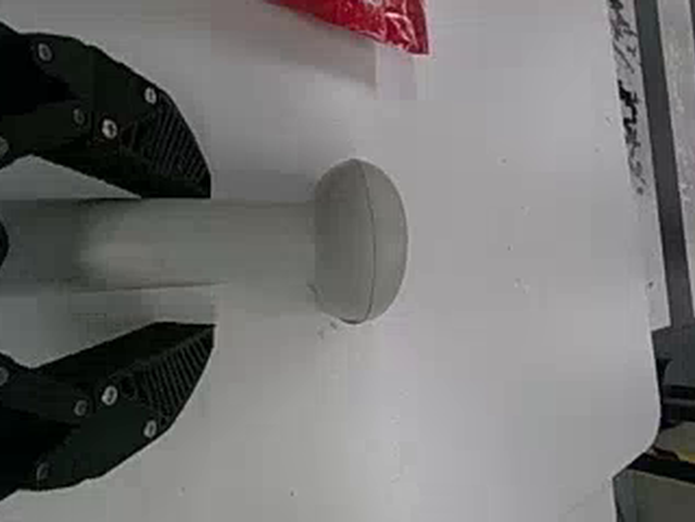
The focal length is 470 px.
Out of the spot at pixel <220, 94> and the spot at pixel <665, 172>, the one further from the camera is the spot at pixel <665, 172>.
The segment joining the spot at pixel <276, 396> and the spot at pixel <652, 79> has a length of 297.6 centimetres.
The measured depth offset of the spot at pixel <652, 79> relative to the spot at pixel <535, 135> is 207.8 centimetres.
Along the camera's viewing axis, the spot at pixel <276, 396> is 22.3 centimetres out.
